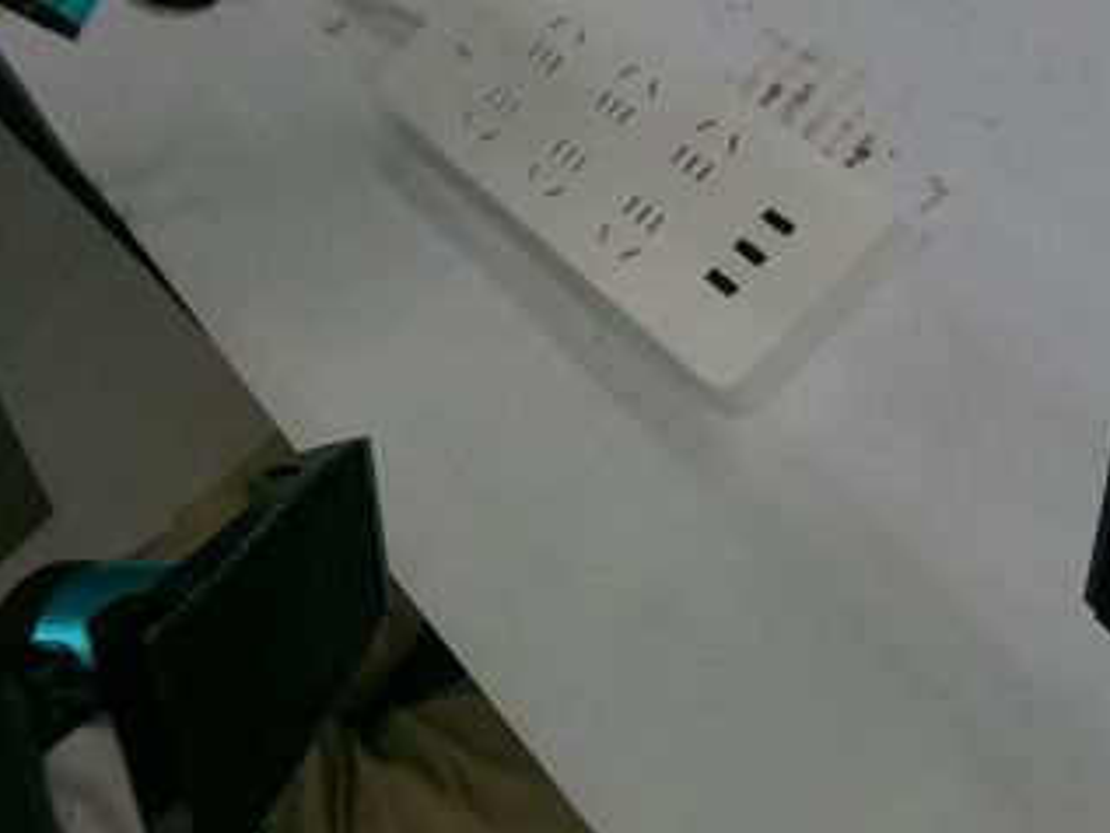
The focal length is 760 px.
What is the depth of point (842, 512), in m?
0.25
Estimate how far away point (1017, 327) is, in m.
0.25
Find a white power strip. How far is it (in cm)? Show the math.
Location: (719, 232)
Endpoints: (561, 261), (707, 77)
Size in the image = √((707 - 561)² + (261 - 77)²) = 235 px
Actual size ≈ 8.7 cm
Distance = focal length × actual size / size in the image = 760 × 8.7 / 235 = 28.1 cm
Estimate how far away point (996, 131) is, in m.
0.27
